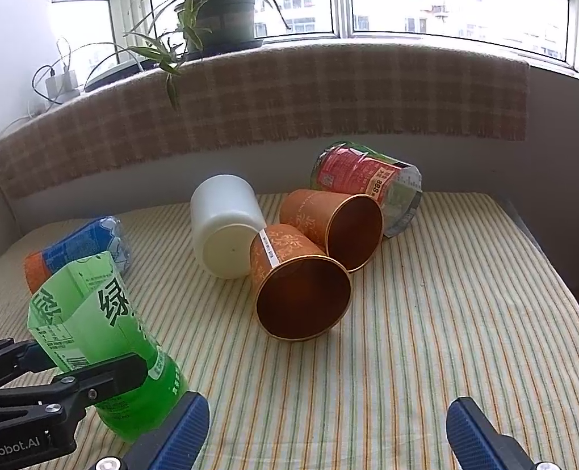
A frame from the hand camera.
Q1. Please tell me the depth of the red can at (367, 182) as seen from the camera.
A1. approximately 13.0 inches

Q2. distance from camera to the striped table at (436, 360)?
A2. approximately 8.9 inches

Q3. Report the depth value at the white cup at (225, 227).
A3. approximately 11.7 inches

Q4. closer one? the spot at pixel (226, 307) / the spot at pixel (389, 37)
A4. the spot at pixel (226, 307)

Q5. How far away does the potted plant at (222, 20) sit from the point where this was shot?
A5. approximately 20.1 inches

